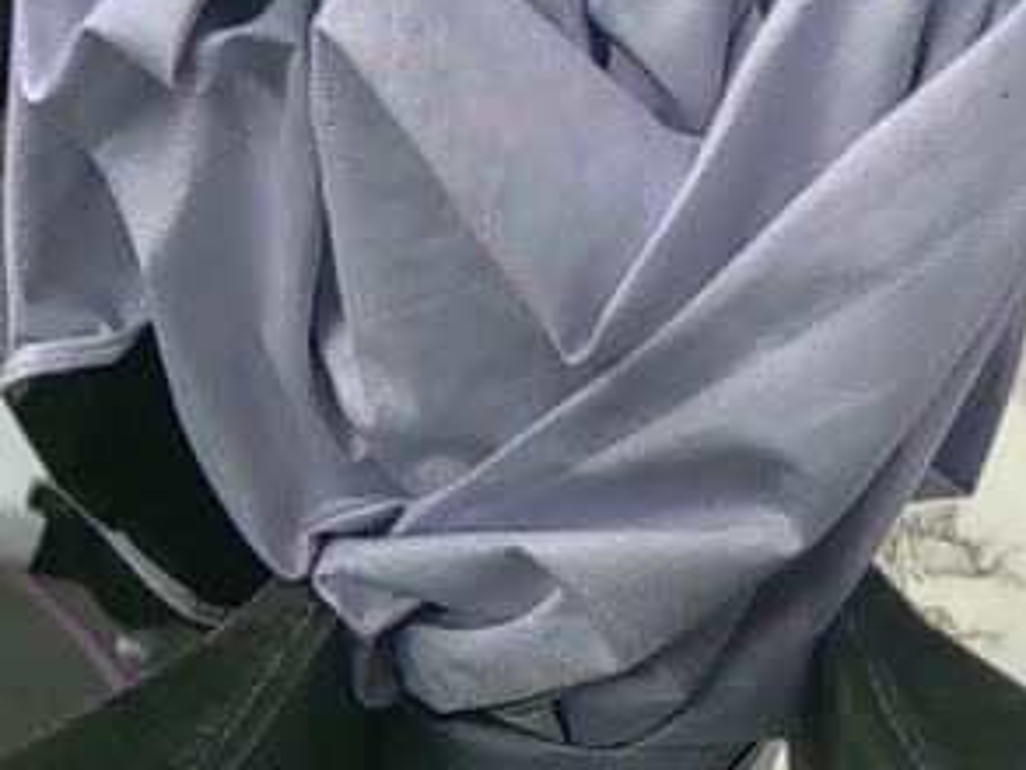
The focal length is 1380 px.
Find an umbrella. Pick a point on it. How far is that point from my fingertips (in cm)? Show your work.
Where the fingertips would meet: at (597, 539), depth ≈ 14.9 cm
Umbrella: at (614, 141), depth ≈ 10.1 cm
Ahead = object depth - fingertip depth = 10.1 - 14.9 = -4.8 cm
Right of the fingertips ≈ 0.3 cm
Down from the fingertips ≈ -3.5 cm
Distance = √(ahead² + right² + down²) = √((-4.8)² + 0.3² + (-3.5)²) = 5.9 cm
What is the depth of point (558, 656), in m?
0.107
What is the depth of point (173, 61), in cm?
10.2
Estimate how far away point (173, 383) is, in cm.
11.2
